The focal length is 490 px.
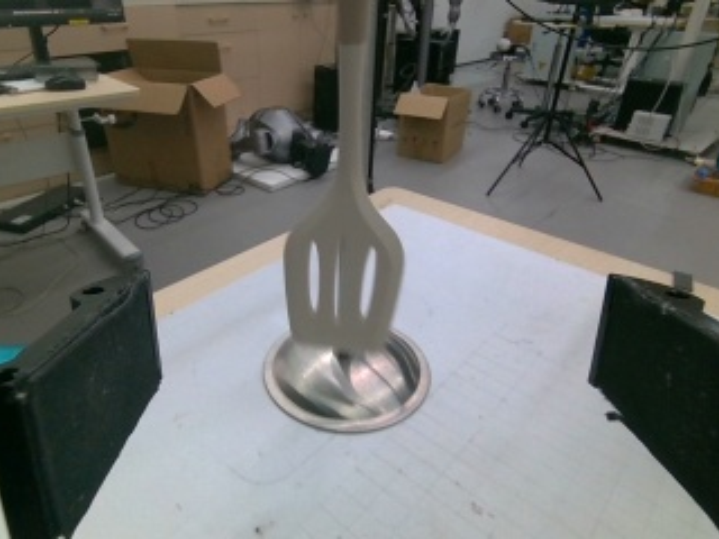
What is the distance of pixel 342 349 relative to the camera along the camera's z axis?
0.433 m

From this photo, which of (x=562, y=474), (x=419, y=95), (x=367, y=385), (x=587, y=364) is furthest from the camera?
(x=419, y=95)

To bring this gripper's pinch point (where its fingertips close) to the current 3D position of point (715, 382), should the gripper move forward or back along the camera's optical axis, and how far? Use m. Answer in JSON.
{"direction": "back", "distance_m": 0.042}

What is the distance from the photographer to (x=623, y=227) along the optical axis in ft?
7.350

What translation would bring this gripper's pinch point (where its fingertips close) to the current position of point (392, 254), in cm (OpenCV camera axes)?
(2.2, -1.8, 25.6)

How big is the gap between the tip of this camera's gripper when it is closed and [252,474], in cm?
27.9

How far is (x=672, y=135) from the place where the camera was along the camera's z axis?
3251mm

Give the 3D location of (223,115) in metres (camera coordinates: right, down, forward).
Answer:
(-0.662, -0.748, 2.324)

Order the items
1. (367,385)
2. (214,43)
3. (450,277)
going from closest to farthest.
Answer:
(367,385), (450,277), (214,43)

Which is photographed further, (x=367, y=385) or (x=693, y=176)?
(x=693, y=176)

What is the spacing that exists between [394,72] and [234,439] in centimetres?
371.1

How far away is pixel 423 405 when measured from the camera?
410 mm

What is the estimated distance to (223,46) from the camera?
2674 mm

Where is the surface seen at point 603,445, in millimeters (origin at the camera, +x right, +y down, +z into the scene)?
(186, 135, 385)

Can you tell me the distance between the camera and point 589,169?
2892 millimetres

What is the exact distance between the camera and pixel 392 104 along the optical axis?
139.24 inches

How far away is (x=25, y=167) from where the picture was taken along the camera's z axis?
5.512ft

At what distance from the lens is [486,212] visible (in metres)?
2.321

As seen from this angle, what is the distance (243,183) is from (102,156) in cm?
73.6

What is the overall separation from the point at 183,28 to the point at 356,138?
2581 millimetres

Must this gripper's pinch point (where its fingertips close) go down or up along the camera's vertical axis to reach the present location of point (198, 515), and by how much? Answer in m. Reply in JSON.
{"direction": "down", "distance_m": 0.155}

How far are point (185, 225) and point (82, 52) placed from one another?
1.002 meters

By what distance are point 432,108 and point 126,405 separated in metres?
2.805

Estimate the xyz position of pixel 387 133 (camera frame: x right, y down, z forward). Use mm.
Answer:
(182, -914, 3296)

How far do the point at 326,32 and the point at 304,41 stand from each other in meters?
0.223

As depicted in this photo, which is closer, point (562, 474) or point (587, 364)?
point (562, 474)

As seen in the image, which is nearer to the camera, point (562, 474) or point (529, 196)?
point (562, 474)
